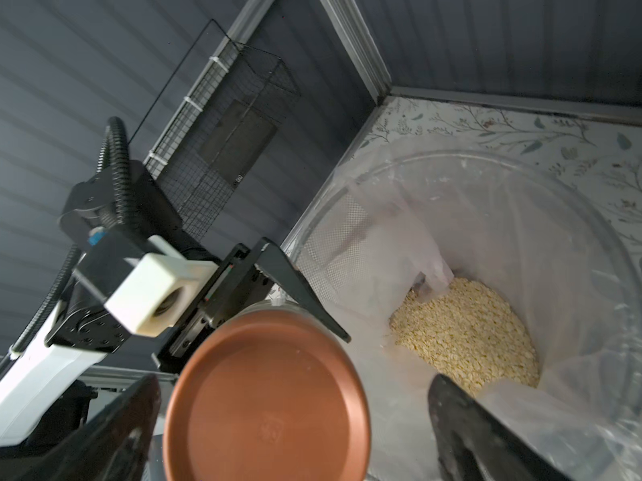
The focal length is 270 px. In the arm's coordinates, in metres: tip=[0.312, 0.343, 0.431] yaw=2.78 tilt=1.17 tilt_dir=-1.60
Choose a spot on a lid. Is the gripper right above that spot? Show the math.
Lid: pixel (267, 411)
Spot straight below the gripper: (305, 391)
Error right in the picture ~ -0.015 m
Error up in the picture ~ -0.007 m
Picture right, in the arm's axes = (cos(yaw), sin(yaw)) = (cos(2.78), sin(2.78)) = (-0.935, 0.354)
Picture up, in the arm's axes = (-sin(yaw), cos(yaw)) = (-0.354, -0.935)
Move = error right * picture right + error up * picture up = -0.015 * (-0.935, 0.354) + (-0.007) * (-0.354, -0.935) = (0.017, 0.001) m
Goal = tip + move = (0.312, 0.343) + (0.017, 0.001) = (0.329, 0.344) m
Distance to move = sqrt(0.017**2 + 0.001**2) = 0.017 m
Lined up (within 0.02 m)? 0.017 < 0.02, so yes
